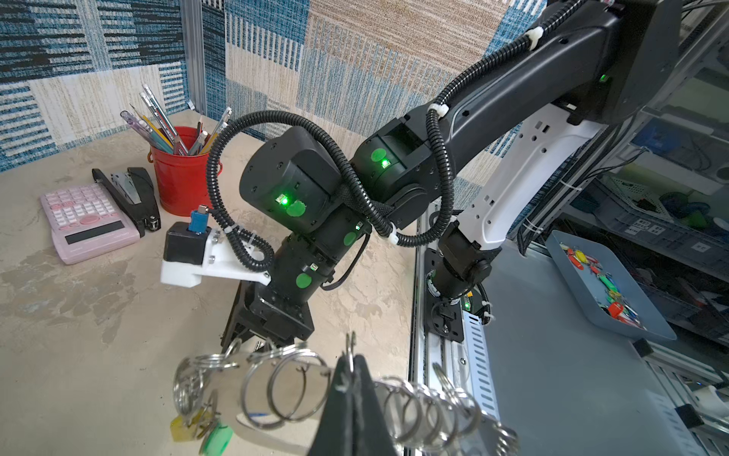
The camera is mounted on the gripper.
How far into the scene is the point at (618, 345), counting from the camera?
551 mm

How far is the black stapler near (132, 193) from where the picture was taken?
426 mm

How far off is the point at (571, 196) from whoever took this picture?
629 mm

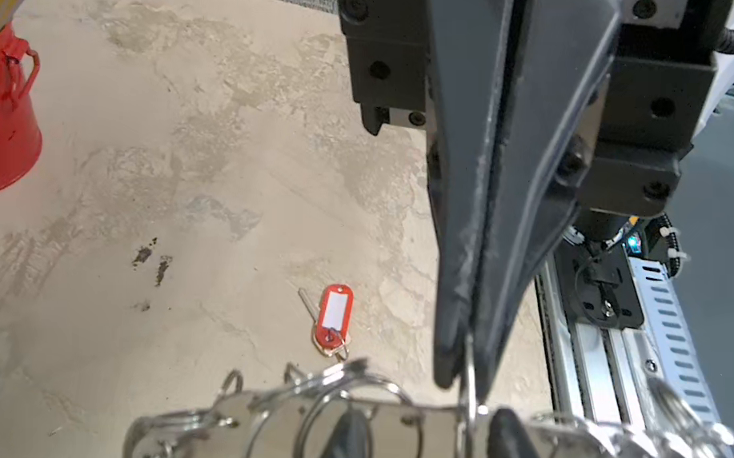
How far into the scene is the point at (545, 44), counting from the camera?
108 mm

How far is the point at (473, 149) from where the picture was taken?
103 mm

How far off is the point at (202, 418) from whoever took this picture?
126 mm

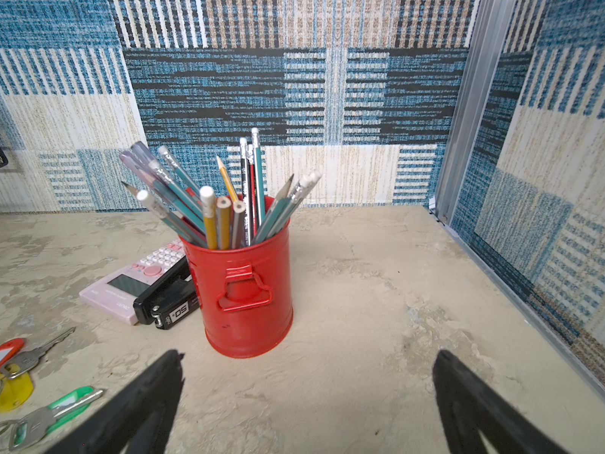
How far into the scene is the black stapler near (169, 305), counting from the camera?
261 mm

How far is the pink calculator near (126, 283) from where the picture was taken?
300 mm

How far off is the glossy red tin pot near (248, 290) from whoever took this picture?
202 mm

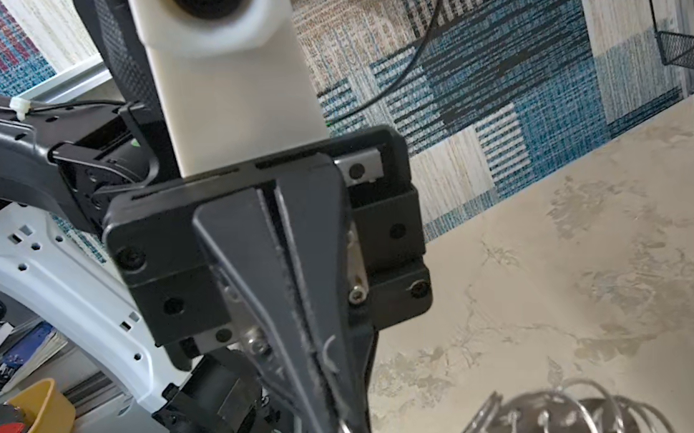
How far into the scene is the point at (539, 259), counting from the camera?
563 mm

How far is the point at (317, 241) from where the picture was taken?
135 mm

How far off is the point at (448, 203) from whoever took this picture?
783 mm

